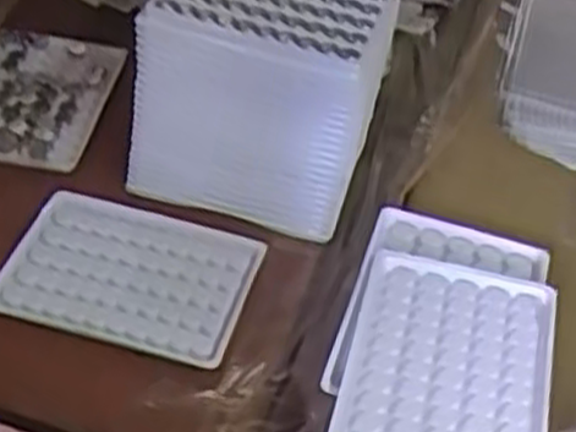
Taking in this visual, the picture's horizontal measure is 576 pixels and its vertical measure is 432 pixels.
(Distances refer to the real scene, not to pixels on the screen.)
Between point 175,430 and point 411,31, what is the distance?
14.74 inches

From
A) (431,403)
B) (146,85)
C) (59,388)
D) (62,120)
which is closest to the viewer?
(431,403)

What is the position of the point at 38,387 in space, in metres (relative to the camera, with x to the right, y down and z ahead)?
(-0.123, 0.084, 0.484)

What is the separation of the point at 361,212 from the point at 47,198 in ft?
0.633

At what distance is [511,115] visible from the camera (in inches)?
23.95

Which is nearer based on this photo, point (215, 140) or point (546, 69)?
point (215, 140)

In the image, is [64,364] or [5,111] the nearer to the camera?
[64,364]

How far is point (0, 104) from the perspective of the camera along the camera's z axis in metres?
0.636

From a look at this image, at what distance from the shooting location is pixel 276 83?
1.731ft

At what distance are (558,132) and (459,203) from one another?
0.085m

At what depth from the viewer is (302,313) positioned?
0.533m

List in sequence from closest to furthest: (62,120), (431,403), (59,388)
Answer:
(431,403) → (59,388) → (62,120)

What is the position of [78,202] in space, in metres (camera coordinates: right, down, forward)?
(-0.122, -0.008, 0.574)

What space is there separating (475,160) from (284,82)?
0.135m

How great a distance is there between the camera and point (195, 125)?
1.829ft

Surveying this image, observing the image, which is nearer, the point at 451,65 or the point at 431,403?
the point at 431,403

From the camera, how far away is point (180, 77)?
1.788 feet

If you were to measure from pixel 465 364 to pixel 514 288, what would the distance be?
0.177ft

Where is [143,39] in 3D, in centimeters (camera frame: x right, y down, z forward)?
(-7.9, -9.7, 54.4)

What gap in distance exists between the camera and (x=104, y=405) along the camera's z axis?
0.483 m

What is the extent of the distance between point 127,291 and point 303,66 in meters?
0.154

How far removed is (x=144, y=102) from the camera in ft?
1.842

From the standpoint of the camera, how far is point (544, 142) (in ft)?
1.993
